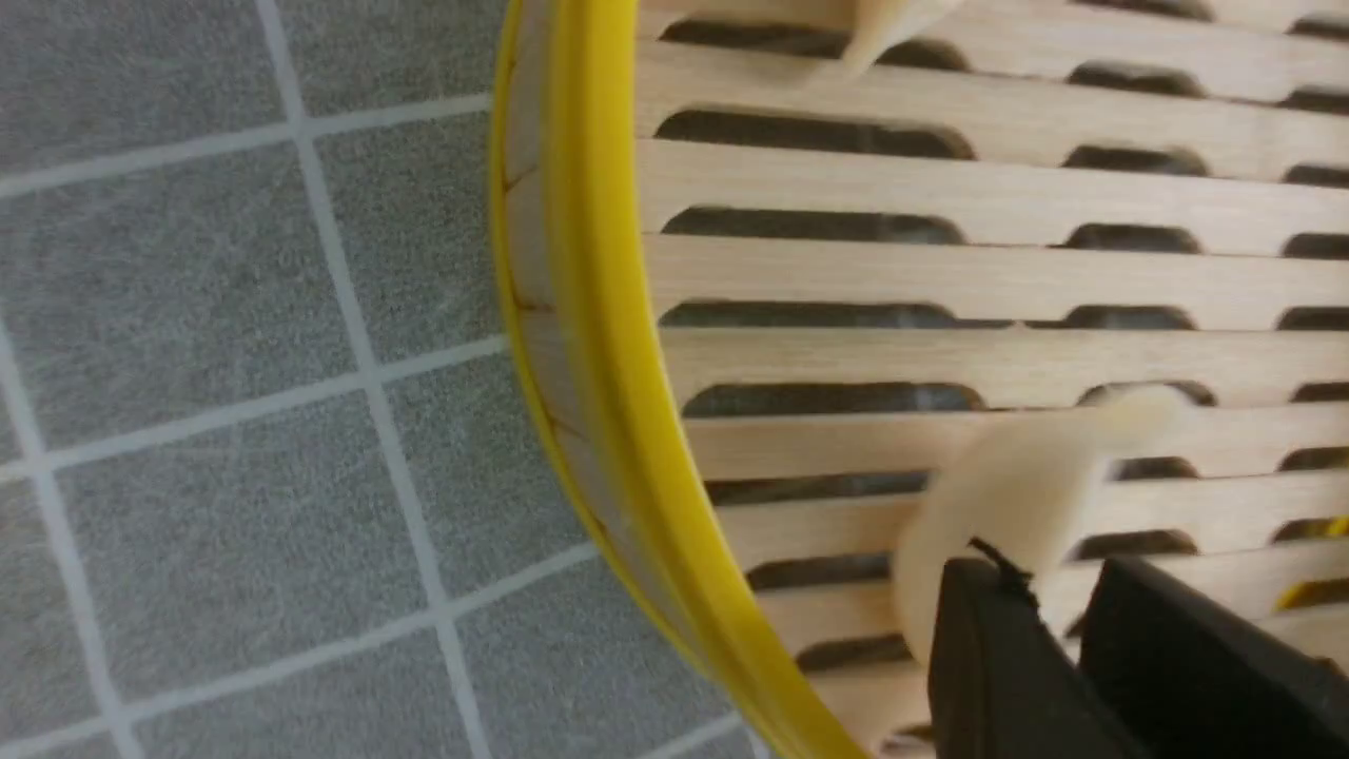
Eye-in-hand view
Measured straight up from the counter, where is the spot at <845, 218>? ~2.9 cm
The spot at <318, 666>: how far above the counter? ~0.0 cm
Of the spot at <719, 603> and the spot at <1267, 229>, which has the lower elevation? The spot at <1267, 229>
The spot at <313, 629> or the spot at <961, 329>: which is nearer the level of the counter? The spot at <313, 629>
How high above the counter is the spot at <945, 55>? ~2.9 cm
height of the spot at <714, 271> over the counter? ~3.1 cm
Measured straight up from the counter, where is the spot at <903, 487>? ~2.7 cm
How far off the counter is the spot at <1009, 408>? ~3.0 cm
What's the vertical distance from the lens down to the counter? ~16.7 cm
